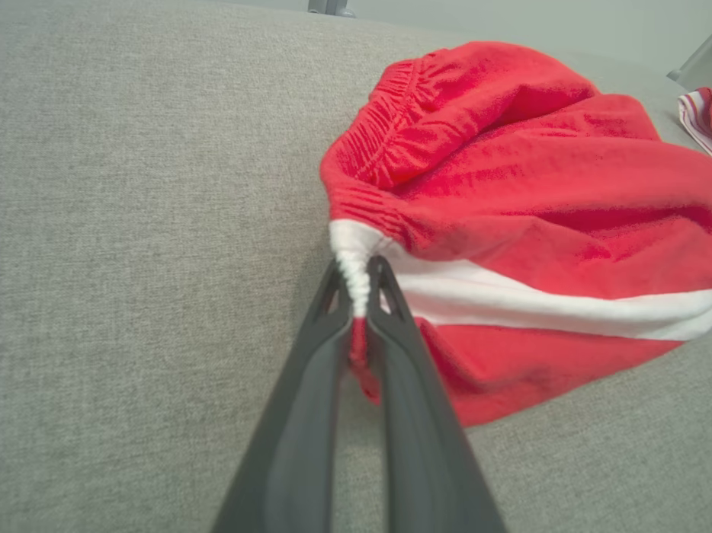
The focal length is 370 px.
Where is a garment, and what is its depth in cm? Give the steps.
Position in the image: (572, 237)
Edge pixels: (468, 44), (594, 378)
Apparent span = √((594 - 468)² + (378 - 44)²) = 357 px
Actual span ≈ 16.6 cm
Depth = focal length × actual span / apparent span = 370 × 16.6 / 357 = 17.2 cm
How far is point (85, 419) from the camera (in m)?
0.119
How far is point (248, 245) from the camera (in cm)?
16.6
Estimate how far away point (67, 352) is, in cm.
12.7
